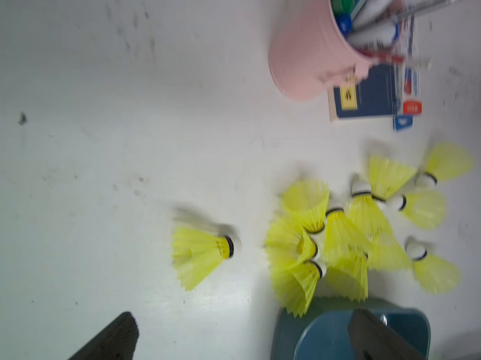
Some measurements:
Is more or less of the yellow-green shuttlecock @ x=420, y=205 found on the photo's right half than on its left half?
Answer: More.
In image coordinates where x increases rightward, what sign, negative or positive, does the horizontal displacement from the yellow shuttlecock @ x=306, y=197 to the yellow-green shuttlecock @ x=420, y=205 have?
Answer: Positive.
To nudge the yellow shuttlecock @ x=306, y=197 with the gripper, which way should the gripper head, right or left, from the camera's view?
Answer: Right.
